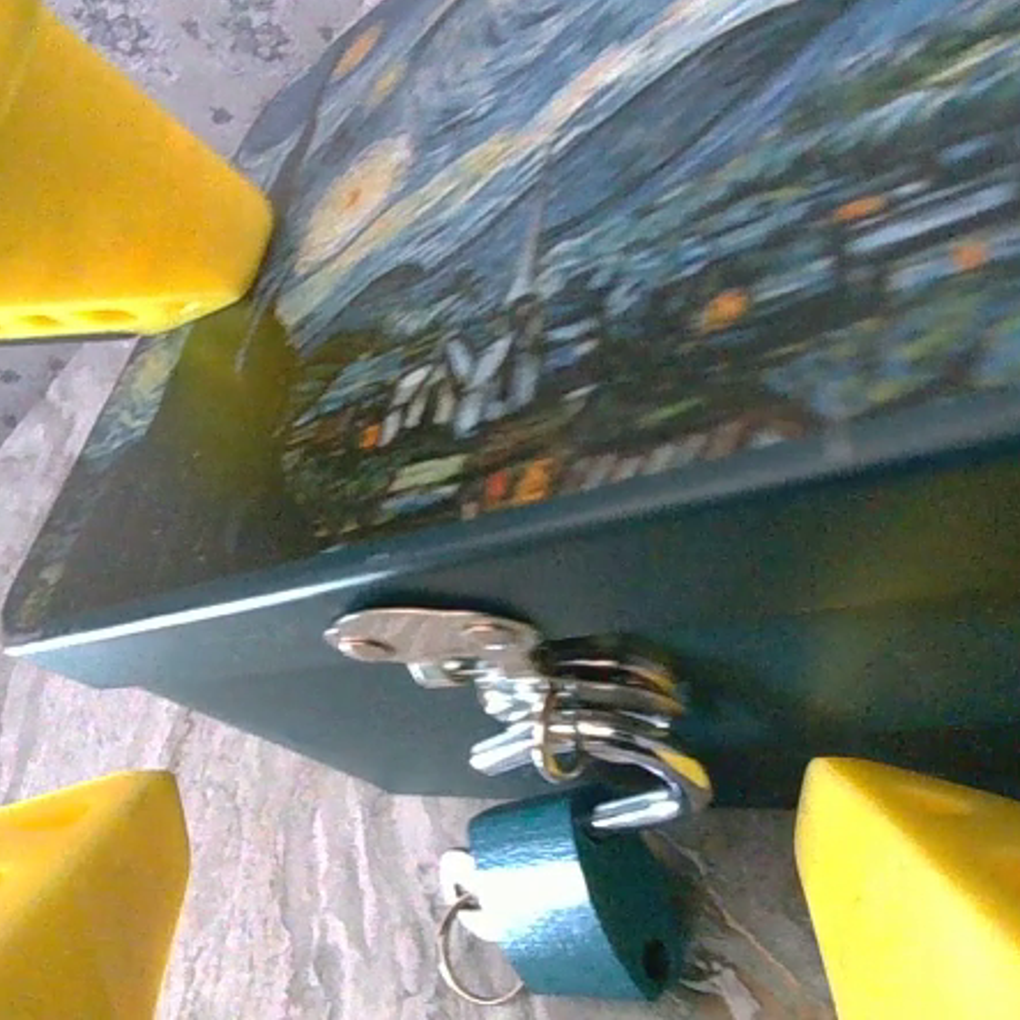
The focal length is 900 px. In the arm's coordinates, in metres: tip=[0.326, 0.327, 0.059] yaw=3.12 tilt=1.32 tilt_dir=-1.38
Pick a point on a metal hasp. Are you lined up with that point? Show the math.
Metal hasp: at (595, 708)
Where the gripper would land if lowered straight down: (613, 872)
Error right in the picture ≈ 0.016 m
Error up in the picture ≈ 0.003 m
Picture right, in the arm's axes = (cos(yaw), sin(yaw)) = (cos(3.12), sin(3.12)) = (-1.000, 0.022)
Picture up, in the arm's axes = (-sin(yaw), cos(yaw)) = (-0.022, -1.000)
Move = error right * picture right + error up * picture up = 0.016 * (-1.000, 0.022) + 0.003 * (-0.022, -1.000) = (-0.016, -0.003) m
Goal = tip + move = (0.326, 0.327) + (-0.016, -0.003) = (0.310, 0.324) m
Length of the move = sqrt((-0.016)^2 + (-0.003)^2) = 0.016 m
Lined up (within 0.02 m)? 0.016 < 0.02, so yes
